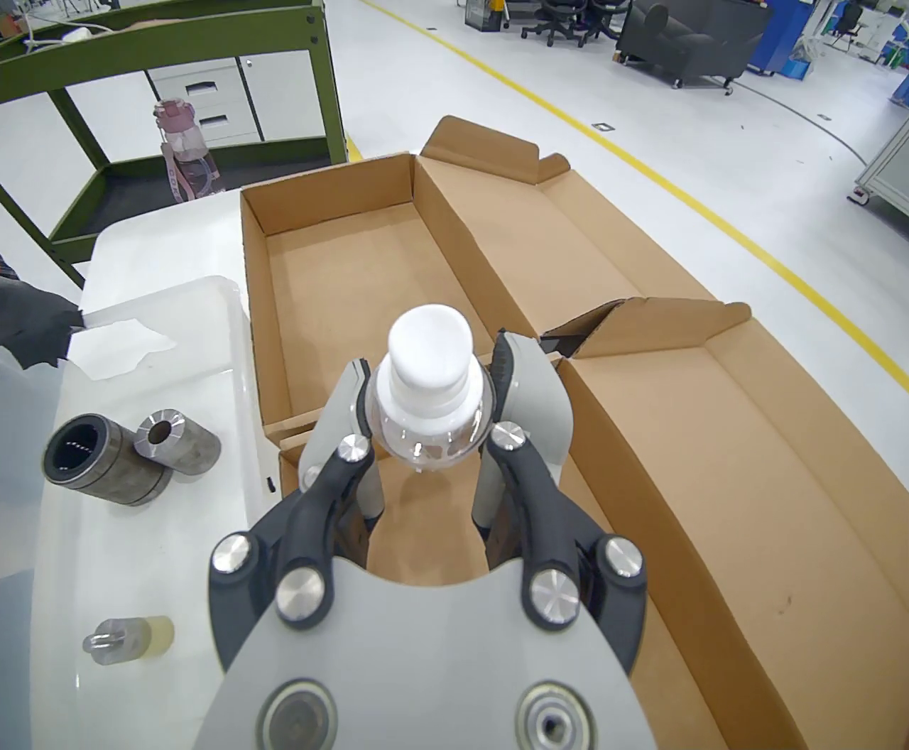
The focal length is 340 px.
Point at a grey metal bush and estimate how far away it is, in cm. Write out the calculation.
Pixel: (177, 441)
Opposite edges: (141, 424), (217, 460)
Size in pixels = sqrt((217 - 141)**2 + (460 - 424)**2) = 84 px
Physical size ~ 6.1 cm
Distance = focal length * physical size / size in pixels = 340 * 6.1 / 84 = 24.7 cm
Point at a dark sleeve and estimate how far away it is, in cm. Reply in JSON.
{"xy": [106, 462], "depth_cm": 21.7}
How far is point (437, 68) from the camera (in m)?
2.573
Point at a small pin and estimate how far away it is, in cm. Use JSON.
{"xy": [127, 640], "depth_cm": 18.2}
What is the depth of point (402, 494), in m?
0.265
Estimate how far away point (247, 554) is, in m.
0.068
